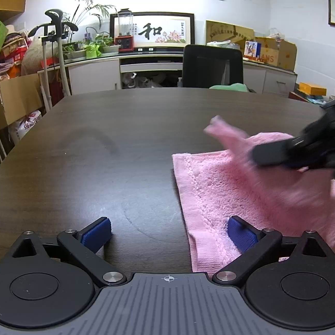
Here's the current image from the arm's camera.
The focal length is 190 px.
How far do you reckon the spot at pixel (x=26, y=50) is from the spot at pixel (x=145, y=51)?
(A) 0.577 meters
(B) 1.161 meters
B

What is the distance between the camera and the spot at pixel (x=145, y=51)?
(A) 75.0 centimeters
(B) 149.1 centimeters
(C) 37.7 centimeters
B

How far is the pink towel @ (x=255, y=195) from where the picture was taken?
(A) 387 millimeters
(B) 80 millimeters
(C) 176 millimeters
C

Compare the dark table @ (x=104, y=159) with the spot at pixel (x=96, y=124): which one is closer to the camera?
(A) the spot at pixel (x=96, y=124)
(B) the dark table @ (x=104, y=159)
B

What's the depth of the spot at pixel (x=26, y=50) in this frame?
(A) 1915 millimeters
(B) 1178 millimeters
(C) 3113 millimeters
B

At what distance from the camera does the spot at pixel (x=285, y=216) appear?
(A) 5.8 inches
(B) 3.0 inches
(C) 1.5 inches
A

